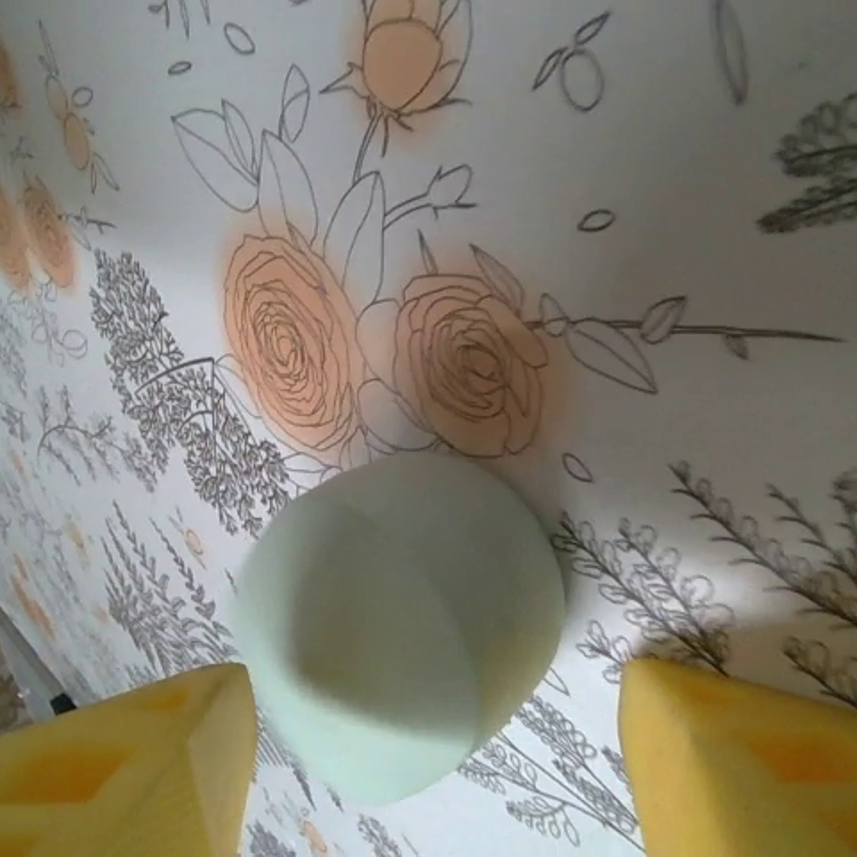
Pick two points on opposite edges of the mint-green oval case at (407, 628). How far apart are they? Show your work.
True span ≈ 3.9 cm
Opposite edges: (314, 488), (484, 743)
Apparent span = √((484 − 314)² + (743 − 488)²) = 306 px
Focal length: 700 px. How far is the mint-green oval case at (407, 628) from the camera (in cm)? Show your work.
Distance from the camera = focal length × true span ÷ apparent span = 700 × 3.9 ÷ 306 = 8.9 cm
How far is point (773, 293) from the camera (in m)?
0.063
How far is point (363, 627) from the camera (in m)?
0.085
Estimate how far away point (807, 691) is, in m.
0.075
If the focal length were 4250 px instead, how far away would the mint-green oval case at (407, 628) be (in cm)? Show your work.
Distance from the camera = focal length × true span ÷ apparent span = 4250 × 3.9 ÷ 306 = 54.2 cm
